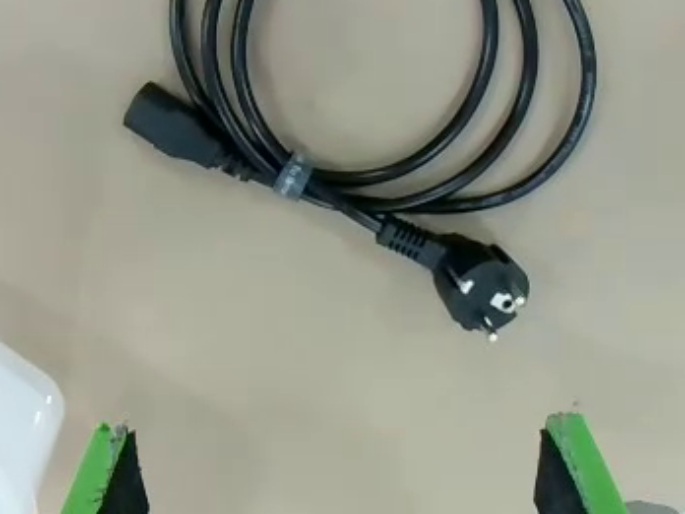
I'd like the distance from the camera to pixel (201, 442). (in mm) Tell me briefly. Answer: About 363 mm from the camera.
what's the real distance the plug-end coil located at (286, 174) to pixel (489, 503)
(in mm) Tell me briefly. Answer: ~210 mm
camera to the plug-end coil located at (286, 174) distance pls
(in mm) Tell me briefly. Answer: Looks like 301 mm.
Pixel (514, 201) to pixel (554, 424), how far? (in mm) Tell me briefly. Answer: The distance is about 194 mm.
